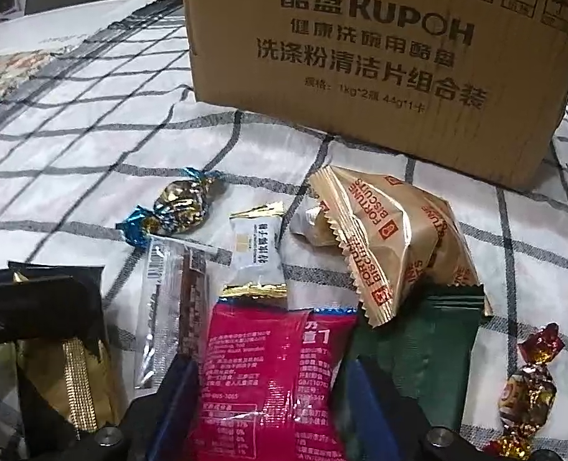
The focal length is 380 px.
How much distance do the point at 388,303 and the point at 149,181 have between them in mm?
151

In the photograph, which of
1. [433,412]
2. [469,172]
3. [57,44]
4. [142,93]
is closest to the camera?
[433,412]

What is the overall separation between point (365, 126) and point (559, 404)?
0.601ft

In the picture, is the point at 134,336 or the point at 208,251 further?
the point at 208,251

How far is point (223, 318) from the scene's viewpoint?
0.14 meters

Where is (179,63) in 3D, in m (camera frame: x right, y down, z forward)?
(-0.098, -0.162, 0.335)

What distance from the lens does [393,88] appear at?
198 millimetres

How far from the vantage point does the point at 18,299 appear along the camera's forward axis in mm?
94

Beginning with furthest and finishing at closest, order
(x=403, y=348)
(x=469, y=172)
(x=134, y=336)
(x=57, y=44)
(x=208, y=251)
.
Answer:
(x=57, y=44), (x=469, y=172), (x=208, y=251), (x=134, y=336), (x=403, y=348)

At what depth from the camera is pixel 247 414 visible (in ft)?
0.34

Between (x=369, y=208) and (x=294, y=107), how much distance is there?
0.12 metres

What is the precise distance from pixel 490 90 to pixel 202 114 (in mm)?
180

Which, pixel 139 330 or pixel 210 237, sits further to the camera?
pixel 210 237

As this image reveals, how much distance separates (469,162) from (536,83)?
0.07m

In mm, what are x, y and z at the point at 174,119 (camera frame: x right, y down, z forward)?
(-77, -79, 257)

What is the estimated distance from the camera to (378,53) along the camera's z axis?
0.19 metres

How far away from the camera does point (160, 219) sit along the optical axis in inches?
6.81

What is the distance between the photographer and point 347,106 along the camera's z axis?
21.8 cm

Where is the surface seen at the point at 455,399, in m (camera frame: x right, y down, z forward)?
(0.054, 0.051, 0.102)

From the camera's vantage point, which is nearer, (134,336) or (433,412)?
(433,412)

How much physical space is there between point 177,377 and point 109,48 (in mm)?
433

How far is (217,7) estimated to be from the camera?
198mm

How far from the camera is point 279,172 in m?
0.22
